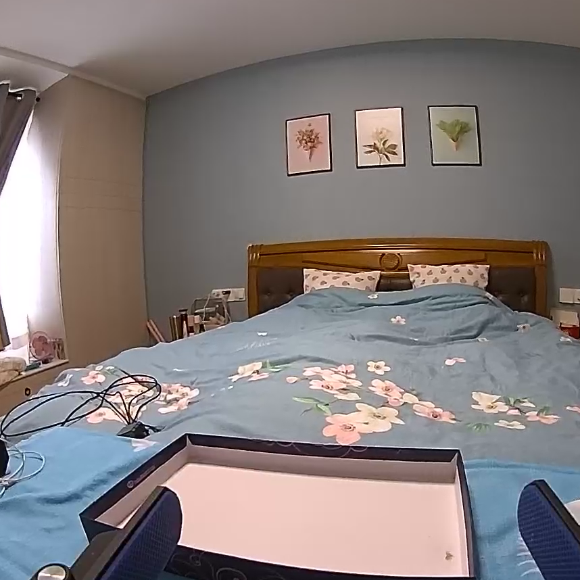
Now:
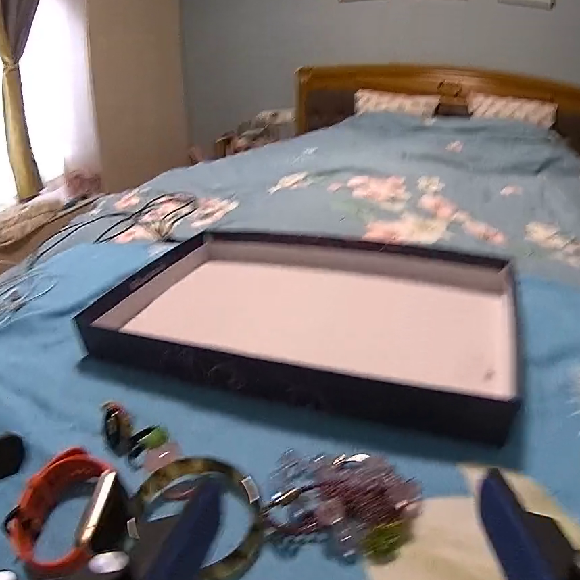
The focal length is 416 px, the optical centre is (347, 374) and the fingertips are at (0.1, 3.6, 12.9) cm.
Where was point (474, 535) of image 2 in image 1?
out of view
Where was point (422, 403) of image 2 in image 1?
out of view
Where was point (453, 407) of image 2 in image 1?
out of view
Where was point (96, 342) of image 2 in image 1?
[98, 535]
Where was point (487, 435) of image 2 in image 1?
out of view
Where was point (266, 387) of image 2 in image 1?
out of view
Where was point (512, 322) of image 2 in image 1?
[464, 507]
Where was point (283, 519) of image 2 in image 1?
out of view
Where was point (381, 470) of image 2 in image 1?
out of view
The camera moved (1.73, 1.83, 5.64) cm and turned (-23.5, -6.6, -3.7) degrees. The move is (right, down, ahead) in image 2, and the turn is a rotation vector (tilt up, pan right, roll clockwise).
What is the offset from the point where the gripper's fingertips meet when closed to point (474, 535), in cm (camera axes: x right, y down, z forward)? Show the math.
Same point in image 1: out of view, so can't triangulate
Depth ≈ 16.0 cm
Right of the camera ≈ 5.3 cm
Down from the camera ≈ 6.8 cm
Offset = (right, down, depth) − fingertips = (5.3, 6.8, 16.0) − (0.1, 3.6, 12.9) = (5.2, 3.2, 3.1) cm
Between the fingers? no
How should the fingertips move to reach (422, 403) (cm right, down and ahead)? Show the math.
Same point in image 1: out of view, so can't triangulate
Depth ≈ 19.6 cm
Right of the camera = (x − centre x) × depth ÷ focal length = (422 − 347) × 19.6 ÷ 416 = 3.5 cm
Down from the camera = (y − centre y) × depth ÷ focal length = (403 − 374) × 19.6 ÷ 416 = 1.4 cm
Offset = (right, down, depth) − fingertips = (3.5, 1.4, 19.6) − (0.1, 3.6, 12.9) = (3.4, -2.2, 6.7) cm
Between the fingers? no
